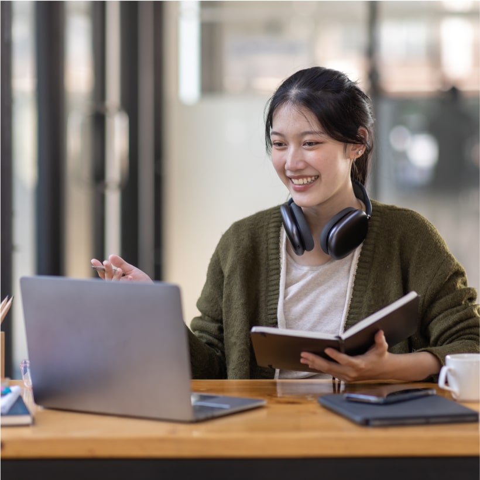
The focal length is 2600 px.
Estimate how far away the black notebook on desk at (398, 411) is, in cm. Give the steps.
Endpoints: (329, 410), (476, 411)
Physical span ≈ 24.1 cm
Apparent span = √((476 − 329)² + (411 − 410)²) = 147 px
Depth = focal length × physical span / apparent span = 2600 × 24.1 / 147 = 426.3 cm
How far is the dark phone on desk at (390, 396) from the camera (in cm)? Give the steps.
Endpoints: (346, 400), (435, 394)
Physical span ≈ 15.1 cm
Apparent span = √((435 − 346)² + (400 − 394)²) = 89 px
Depth = focal length × physical span / apparent span = 2600 × 15.1 / 89 = 441.1 cm
